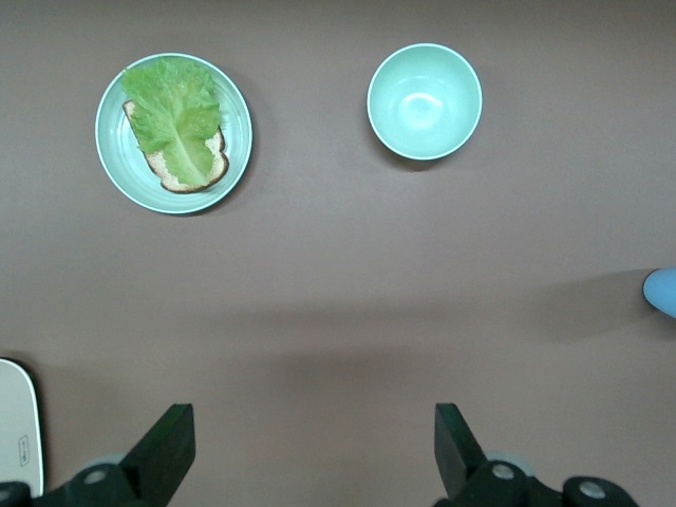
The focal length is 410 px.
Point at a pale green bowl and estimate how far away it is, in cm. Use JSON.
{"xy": [424, 100], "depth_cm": 52.2}
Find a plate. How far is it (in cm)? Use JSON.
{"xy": [123, 161], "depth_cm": 53.3}
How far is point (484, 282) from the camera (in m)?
0.554
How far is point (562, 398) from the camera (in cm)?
56.6
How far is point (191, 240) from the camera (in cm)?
55.5
